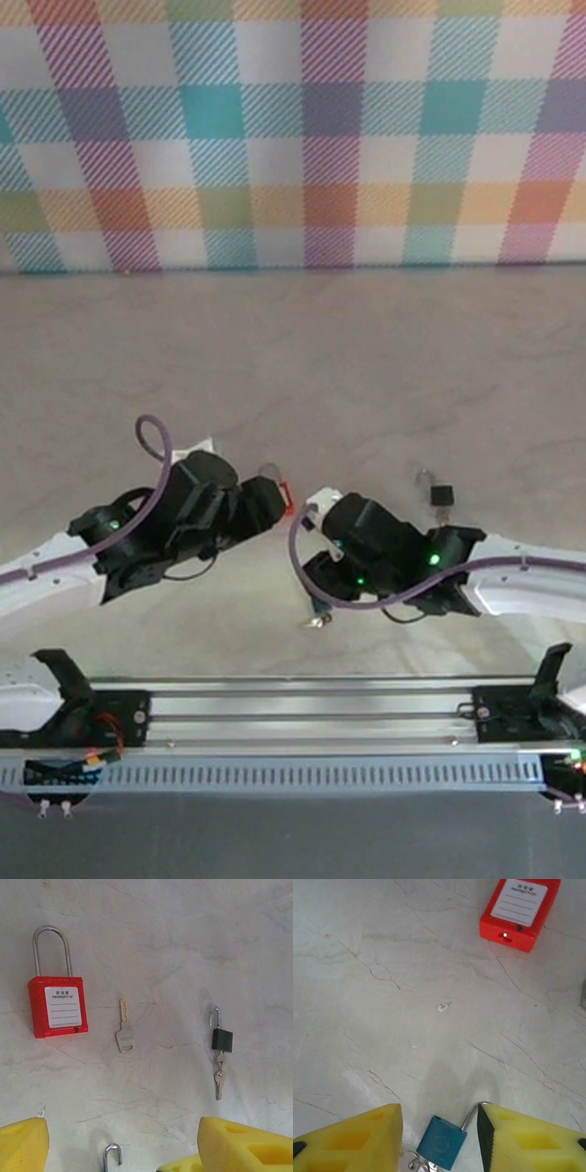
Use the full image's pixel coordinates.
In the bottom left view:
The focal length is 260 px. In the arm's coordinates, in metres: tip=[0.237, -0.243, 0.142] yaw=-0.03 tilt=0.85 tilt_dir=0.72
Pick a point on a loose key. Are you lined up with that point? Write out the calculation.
Loose key: at (125, 1035)
Where the gripper would land if lowered vertically: (14, 1095)
Error right in the image ≈ 0.103 m
Error up in the image ≈ 0.049 m
Image right, in the arm's axes = (cos(yaw), sin(yaw)) = (cos(-0.03), sin(-0.03)) = (1.000, -0.030)
Image up, in the arm's axes = (-sin(yaw), cos(yaw)) = (0.030, 1.000)
Move = error right * image right + error up * image up = 0.103 * (1.000, -0.030) + 0.049 * (0.030, 1.000) = (0.104, 0.046) m
Target = tip + move = (0.237, -0.243) + (0.104, 0.046) = (0.341, -0.197) m
Length of the move = sqrt(0.104^2 + 0.046^2) = 0.114 m
Lined up (within 0.02 m)? 0.114 >= 0.02, so no
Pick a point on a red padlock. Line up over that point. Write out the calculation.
Red padlock: at (58, 1006)
Where the gripper would land if lowered vertically: (14, 1095)
Error right in the image ≈ 0.023 m
Error up in the image ≈ 0.066 m
Image right, in the arm's axes = (cos(yaw), sin(yaw)) = (cos(-0.03), sin(-0.03)) = (1.000, -0.030)
Image up, in the arm's axes = (-sin(yaw), cos(yaw)) = (0.030, 1.000)
Move = error right * image right + error up * image up = 0.023 * (1.000, -0.030) + 0.066 * (0.030, 1.000) = (0.025, 0.065) m
Target = tip + move = (0.237, -0.243) + (0.025, 0.065) = (0.262, -0.178) m
Length of the move = sqrt(0.025^2 + 0.065^2) = 0.070 m
Lined up before the move (within 0.02 m)? 0.070 >= 0.02, so no
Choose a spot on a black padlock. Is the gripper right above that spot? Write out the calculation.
Black padlock: at (221, 1039)
Where the gripper would land if lowered vertically: (14, 1095)
Error right in the image ≈ 0.260 m
Error up in the image ≈ 0.050 m
Image right, in the arm's axes = (cos(yaw), sin(yaw)) = (cos(-0.03), sin(-0.03)) = (1.000, -0.030)
Image up, in the arm's axes = (-sin(yaw), cos(yaw)) = (0.030, 1.000)
Move = error right * image right + error up * image up = 0.260 * (1.000, -0.030) + 0.050 * (0.030, 1.000) = (0.262, 0.042) m
Target = tip + move = (0.237, -0.243) + (0.262, 0.042) = (0.499, -0.201) m
Length of the move = sqrt(0.262^2 + 0.042^2) = 0.265 m
Lined up (within 0.02 m)? 0.265 >= 0.02, so no
